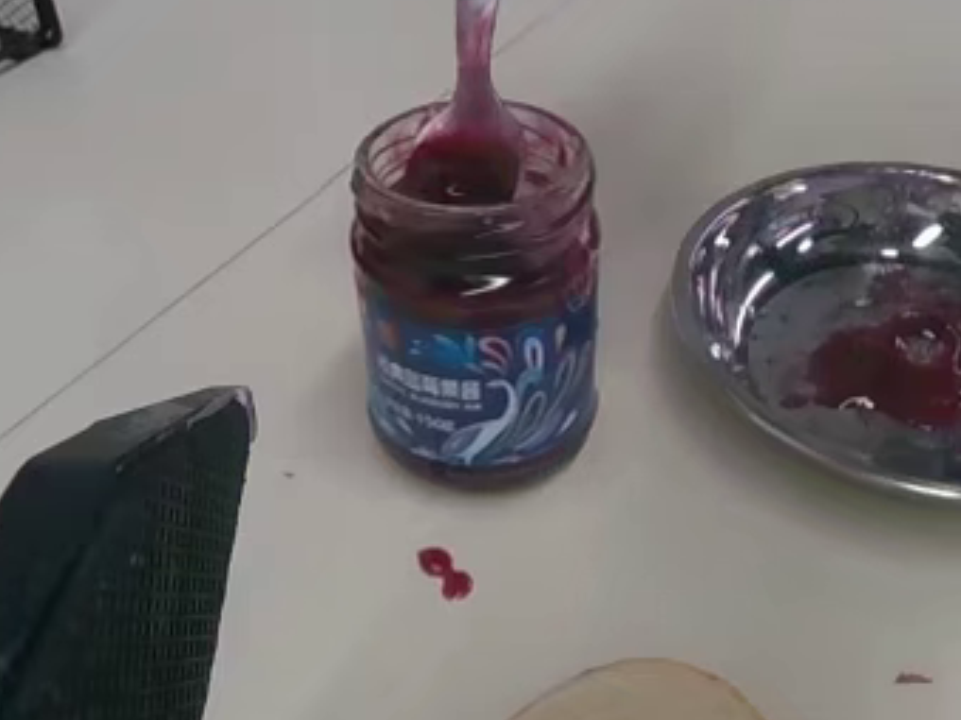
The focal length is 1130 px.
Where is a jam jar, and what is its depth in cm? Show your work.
Location: (474, 290)
Endpoints: (361, 294), (593, 294)
Apparent size = 593 - 361 = 232 px
Real size ≈ 5.0 cm
Depth = focal length × real size / apparent size = 1130 × 5.0 / 232 = 24.4 cm
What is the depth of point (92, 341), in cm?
31.4
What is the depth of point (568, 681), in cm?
22.3
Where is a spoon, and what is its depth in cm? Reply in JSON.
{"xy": [469, 148], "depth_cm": 24.5}
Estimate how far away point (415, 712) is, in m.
0.227
